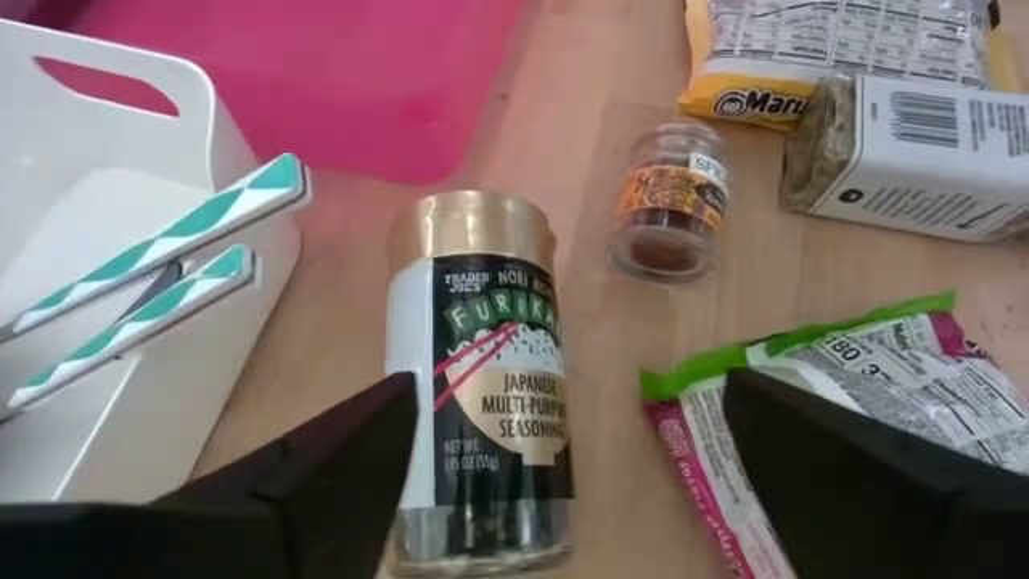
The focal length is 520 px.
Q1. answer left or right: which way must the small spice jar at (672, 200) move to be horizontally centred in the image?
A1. left

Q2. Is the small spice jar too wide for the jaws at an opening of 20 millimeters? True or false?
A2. True

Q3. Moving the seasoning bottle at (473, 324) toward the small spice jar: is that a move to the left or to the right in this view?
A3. right

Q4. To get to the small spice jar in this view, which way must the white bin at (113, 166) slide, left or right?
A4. right

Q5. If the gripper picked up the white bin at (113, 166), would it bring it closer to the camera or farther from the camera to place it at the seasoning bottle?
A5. closer

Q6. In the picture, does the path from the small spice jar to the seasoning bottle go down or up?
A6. down

